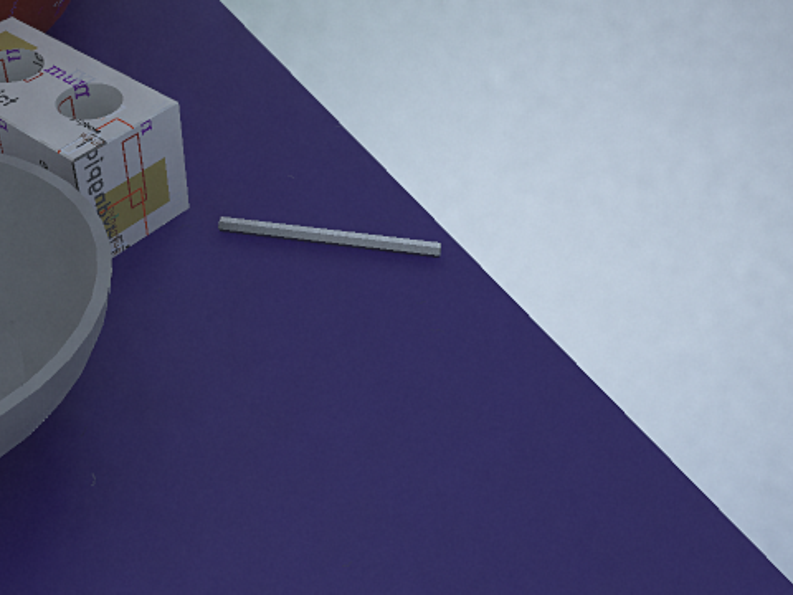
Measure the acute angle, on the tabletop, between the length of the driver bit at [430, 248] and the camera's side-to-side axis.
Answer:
8 degrees
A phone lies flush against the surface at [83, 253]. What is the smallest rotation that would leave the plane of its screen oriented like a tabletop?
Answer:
72 degrees
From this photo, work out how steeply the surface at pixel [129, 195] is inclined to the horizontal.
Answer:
90 degrees
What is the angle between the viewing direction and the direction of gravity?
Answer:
47 degrees
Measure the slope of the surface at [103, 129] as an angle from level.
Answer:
0 degrees
